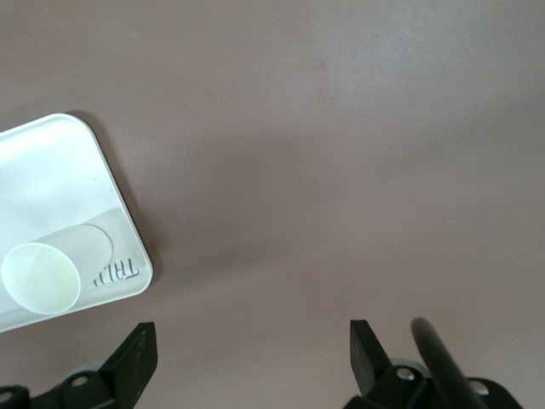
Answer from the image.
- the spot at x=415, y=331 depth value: 5 inches
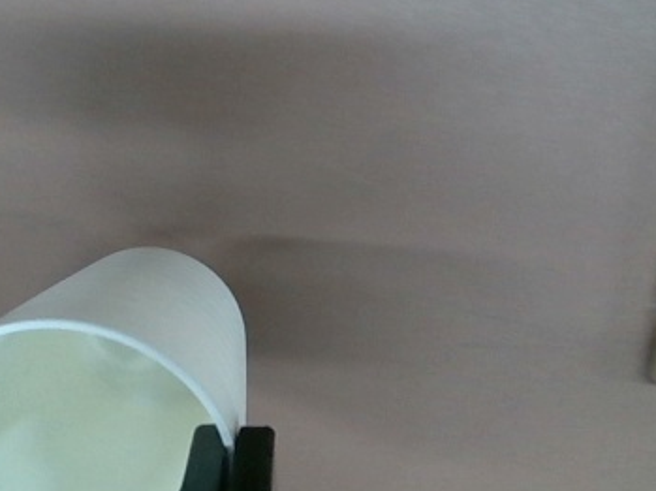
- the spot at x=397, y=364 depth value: 10 inches
